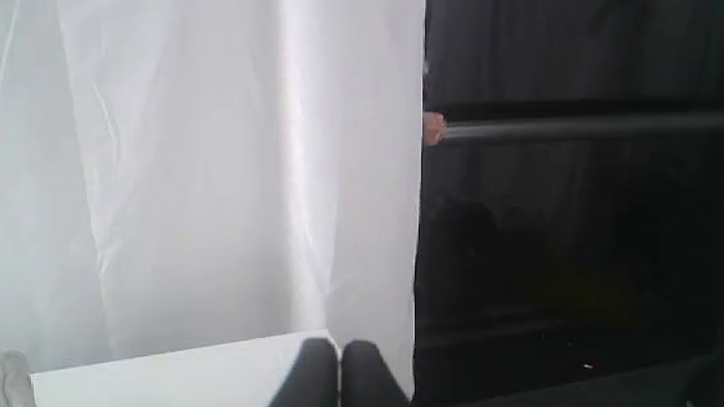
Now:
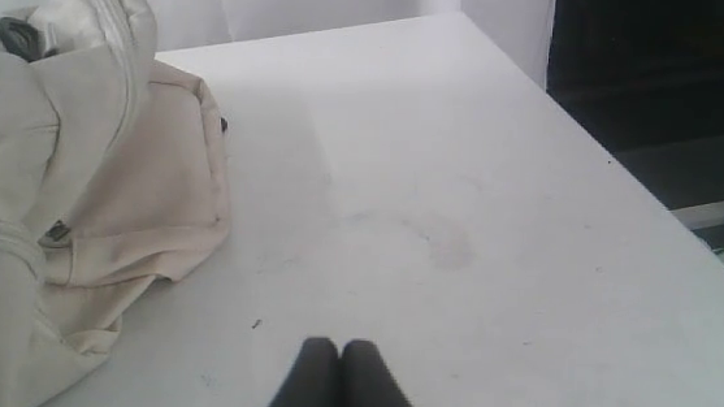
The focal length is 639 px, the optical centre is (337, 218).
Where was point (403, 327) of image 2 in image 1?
out of view
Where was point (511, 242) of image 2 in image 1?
out of view
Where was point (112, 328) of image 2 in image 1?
out of view
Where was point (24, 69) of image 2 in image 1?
out of view
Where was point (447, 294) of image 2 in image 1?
out of view
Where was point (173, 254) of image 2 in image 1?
out of view
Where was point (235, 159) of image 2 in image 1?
out of view
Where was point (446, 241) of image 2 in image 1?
out of view
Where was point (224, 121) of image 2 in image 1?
out of view
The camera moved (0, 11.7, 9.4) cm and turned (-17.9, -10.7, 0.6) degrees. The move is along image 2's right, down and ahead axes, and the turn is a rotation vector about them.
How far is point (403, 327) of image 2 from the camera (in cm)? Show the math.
Match in image 1: out of view, so can't triangulate
Depth by eye ≈ 34.0 cm
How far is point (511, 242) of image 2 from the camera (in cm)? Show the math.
Match in image 1: out of view, so can't triangulate
Depth by eye ≈ 38.9 cm
